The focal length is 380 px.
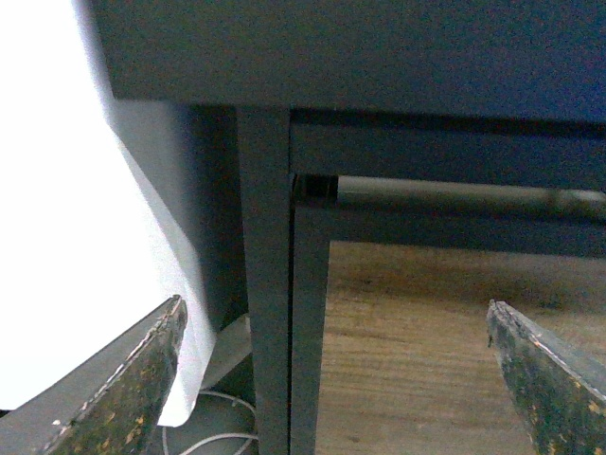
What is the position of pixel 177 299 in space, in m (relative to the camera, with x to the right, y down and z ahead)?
(-0.031, 0.017, 0.095)

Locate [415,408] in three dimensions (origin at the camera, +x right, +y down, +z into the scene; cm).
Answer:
(11.1, 17.4, 36.9)

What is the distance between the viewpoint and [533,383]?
8.3cm

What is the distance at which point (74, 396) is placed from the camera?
0.064 m

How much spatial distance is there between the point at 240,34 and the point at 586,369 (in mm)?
154

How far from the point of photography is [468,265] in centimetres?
25.8

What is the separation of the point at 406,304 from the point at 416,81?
18.2 centimetres

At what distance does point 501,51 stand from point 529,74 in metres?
0.016

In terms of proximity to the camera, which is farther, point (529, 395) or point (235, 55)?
point (235, 55)

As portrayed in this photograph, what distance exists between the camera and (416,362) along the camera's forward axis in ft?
1.085

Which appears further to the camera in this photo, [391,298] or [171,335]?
[391,298]

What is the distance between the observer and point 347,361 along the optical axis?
34.1 cm

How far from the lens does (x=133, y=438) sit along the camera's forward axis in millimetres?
77

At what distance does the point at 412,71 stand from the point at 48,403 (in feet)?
0.520

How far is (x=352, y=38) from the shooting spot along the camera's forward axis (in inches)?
5.87

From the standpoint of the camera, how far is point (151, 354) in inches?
3.18

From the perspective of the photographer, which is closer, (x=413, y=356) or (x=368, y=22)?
(x=368, y=22)
